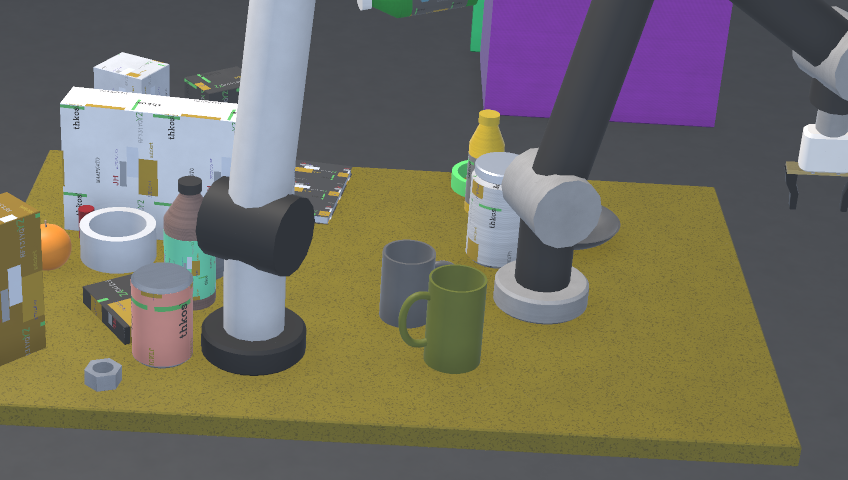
I'd like to know which is nearer the camera: the jar near column 491, row 214 or the spot at pixel column 665, row 82.
The jar near column 491, row 214 is closest.
Find the depth of the mug near column 406, row 280. In m, please. Round it.
Looks like 2.2 m.
Based on this photo, what's the distance between the jar near column 491, row 214 and the mug near column 406, row 280 (m)? Round it.
~0.2 m
Any idea how far the spot at pixel column 119, row 239 is from the spot at pixel column 299, row 189 (m)? Round it.
The distance is about 0.3 m.
Find the distance between the spot at pixel column 329, row 192 and the camera. In m, please. Round it.
Close to 2.5 m.
Guess how far the spot at pixel column 115, row 349 is from the lens. In m, please. Round it.
The spot at pixel column 115, row 349 sits about 2.1 m away.
How far does the spot at pixel column 103, row 365 lie from the point of view of this shot (m)? Round it.
Looks like 2.1 m.
